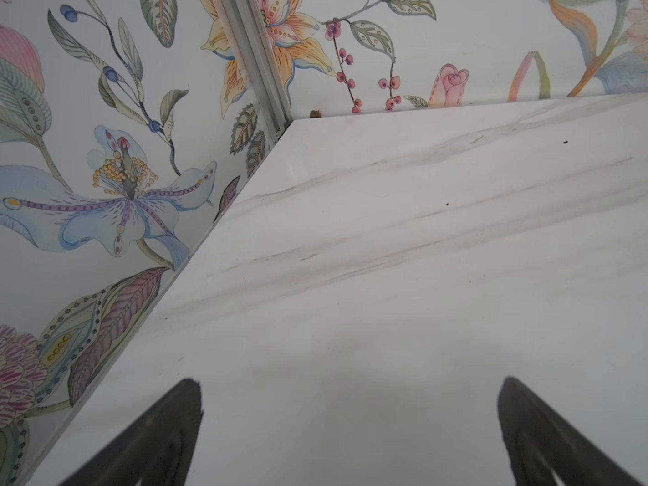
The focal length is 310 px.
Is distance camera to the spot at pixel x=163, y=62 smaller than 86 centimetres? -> Yes.
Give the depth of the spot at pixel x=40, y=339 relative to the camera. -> Approx. 27.3 centimetres.
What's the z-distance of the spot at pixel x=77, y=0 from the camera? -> Approx. 27.4 centimetres.
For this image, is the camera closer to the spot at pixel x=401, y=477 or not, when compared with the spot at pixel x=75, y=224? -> Yes.
